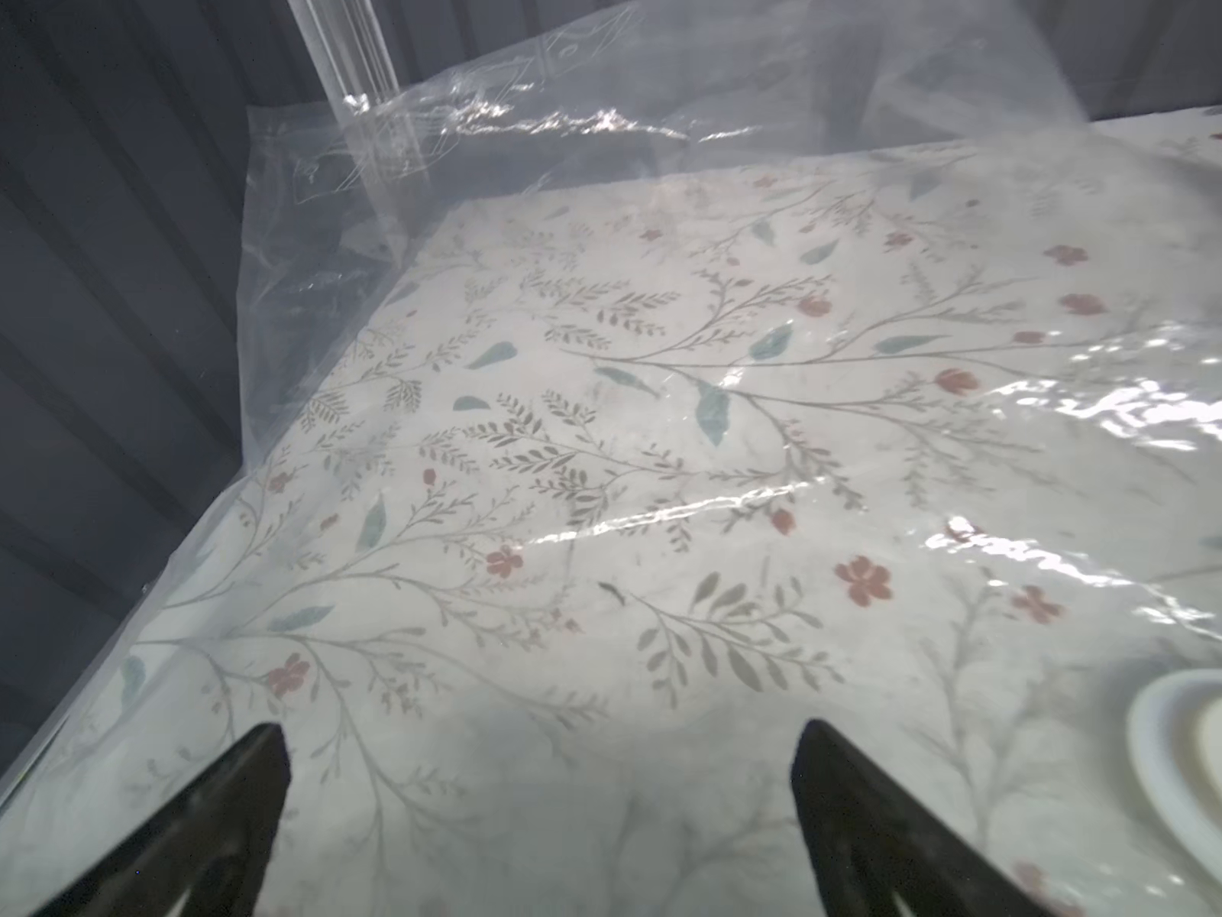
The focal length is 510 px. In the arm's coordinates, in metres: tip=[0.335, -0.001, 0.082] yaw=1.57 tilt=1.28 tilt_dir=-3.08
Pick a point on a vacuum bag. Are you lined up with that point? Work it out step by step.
Vacuum bag: at (598, 438)
Spot straight below the gripper: (588, 836)
Error right in the image ≈ 0.017 m
Error up in the image ≈ 0.143 m
Image right, in the arm's axes = (cos(yaw), sin(yaw)) = (cos(1.57), sin(1.57)) = (0.001, 1.000)
Image up, in the arm's axes = (-sin(yaw), cos(yaw)) = (-1.000, 0.001)
Move = error right × image right + error up × image up = 0.017 × (0.001, 1.000) + 0.143 × (-1.000, 0.001) = (-0.143, 0.017) m
Goal = tip + move = (0.335, -0.001) + (-0.143, 0.017) = (0.192, 0.016) m
Length of the move = √((-0.143)² + 0.017²) = 0.144 m
Lined up (within 0.02 m)? 0.144 ≥ 0.02, so no
